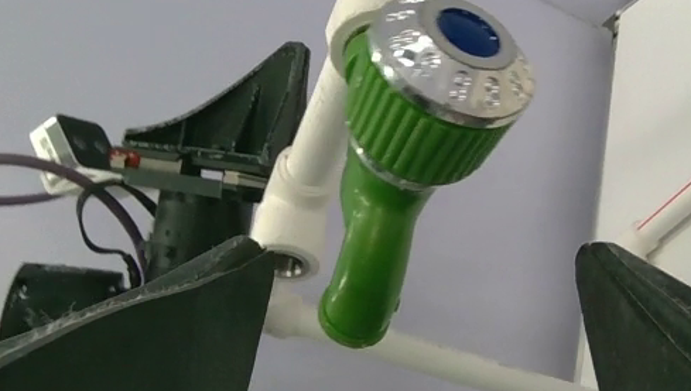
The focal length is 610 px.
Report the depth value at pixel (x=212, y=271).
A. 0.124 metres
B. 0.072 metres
A
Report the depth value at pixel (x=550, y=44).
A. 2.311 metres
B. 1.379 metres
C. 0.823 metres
C
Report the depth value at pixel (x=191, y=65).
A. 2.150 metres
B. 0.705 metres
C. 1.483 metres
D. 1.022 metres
B
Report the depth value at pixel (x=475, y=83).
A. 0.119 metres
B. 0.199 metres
A
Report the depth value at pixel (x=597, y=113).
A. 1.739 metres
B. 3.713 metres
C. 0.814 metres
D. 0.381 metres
C
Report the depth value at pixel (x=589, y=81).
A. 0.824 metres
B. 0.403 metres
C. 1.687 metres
A
